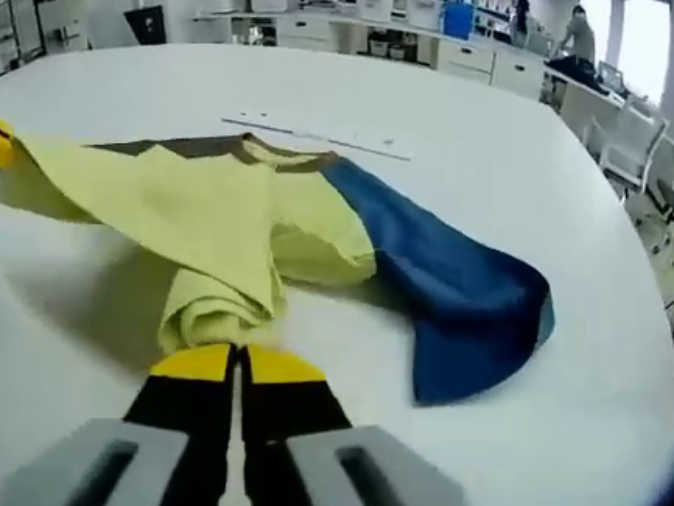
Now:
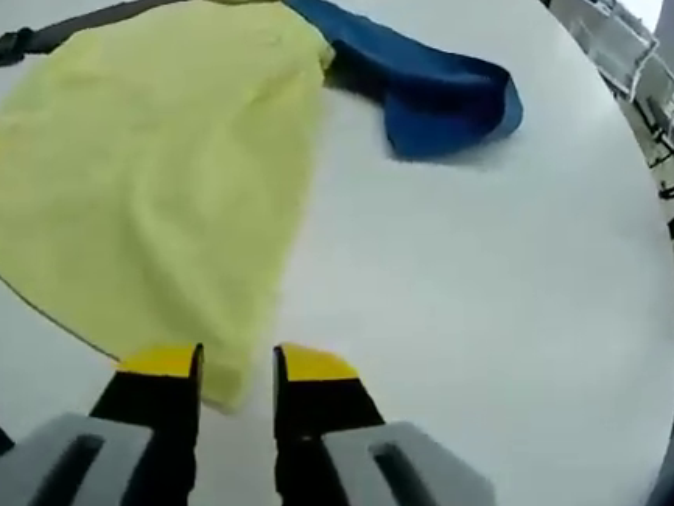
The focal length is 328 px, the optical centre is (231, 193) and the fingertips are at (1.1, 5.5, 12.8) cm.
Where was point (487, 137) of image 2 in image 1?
[518, 369]
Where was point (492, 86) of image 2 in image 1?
[529, 302]
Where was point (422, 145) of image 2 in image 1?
[449, 385]
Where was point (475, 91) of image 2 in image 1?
[512, 314]
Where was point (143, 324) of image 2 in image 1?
out of view
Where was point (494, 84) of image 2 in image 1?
[530, 299]
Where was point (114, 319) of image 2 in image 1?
out of view
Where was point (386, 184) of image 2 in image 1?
[409, 429]
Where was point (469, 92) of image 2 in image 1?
[506, 316]
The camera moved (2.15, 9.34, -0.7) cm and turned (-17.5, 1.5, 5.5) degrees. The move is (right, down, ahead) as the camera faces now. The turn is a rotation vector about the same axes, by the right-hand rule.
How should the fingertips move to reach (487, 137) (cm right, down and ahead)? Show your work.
Match in image 1: (518, 369)
Lens distortion: too large to triangulate
Estimated depth ≈ 19.1 cm
Right of the camera ≈ 19.4 cm
Down from the camera ≈ -4.3 cm
Offset = (right, down, depth) − fingertips = (19.4, -4.3, 19.1) − (1.1, 5.5, 12.8) = (18.3, -9.8, 6.3) cm
If I closed now, would that point be between the fingertips? no
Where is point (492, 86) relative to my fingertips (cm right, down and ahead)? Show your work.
Match in image 1: (529, 302)
Lens distortion: too large to triangulate
Estimated depth ≈ 19.2 cm
Right of the camera ≈ 21.1 cm
Down from the camera ≈ -8.7 cm
Offset = (right, down, depth) − fingertips = (21.1, -8.7, 19.2) − (1.1, 5.5, 12.8) = (20.0, -14.2, 6.4) cm
If I closed now, would that point be between the fingertips? no
